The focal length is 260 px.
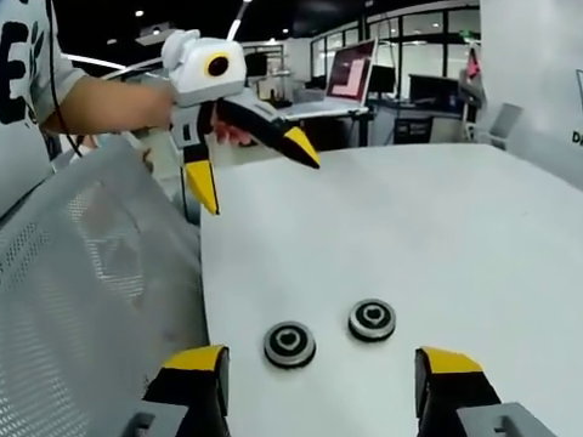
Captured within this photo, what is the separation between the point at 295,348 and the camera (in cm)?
19.0

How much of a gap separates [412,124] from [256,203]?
1768 mm

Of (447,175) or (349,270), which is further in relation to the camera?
(447,175)

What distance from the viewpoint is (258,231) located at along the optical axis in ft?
1.195

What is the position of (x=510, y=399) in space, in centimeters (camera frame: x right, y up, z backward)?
(17.3, -15.2, -11.1)

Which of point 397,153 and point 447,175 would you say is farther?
point 397,153

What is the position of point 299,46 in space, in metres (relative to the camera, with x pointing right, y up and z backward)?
(0.043, 2.808, -3.534)

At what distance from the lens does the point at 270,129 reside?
0.778 ft

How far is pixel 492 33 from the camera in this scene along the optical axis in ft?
3.754

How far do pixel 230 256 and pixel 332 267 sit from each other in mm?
129

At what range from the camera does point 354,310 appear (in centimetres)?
21.4

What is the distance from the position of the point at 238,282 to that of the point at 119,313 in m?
0.139

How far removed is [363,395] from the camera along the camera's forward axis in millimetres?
156

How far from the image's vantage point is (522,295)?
0.197 m

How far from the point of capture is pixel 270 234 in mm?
353

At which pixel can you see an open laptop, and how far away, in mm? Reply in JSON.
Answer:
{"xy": [345, 77], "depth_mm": 715}

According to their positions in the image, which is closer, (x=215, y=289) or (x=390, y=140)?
(x=215, y=289)

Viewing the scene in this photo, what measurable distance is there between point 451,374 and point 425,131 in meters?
2.115
